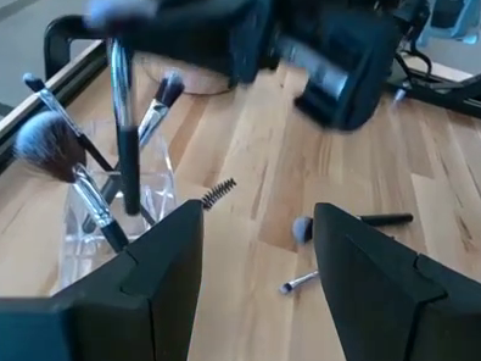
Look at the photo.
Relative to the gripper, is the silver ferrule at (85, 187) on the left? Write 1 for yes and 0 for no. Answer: 1
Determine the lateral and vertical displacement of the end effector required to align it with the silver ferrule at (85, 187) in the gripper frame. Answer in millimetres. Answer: Go 105mm to the left and 53mm down.
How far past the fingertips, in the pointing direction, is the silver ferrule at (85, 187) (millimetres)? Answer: Roughly 138mm ahead of the tips.
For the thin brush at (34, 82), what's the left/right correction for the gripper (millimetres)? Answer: I'd say 140mm to the left.
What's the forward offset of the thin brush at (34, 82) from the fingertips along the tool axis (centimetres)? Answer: Something like 16.2cm.
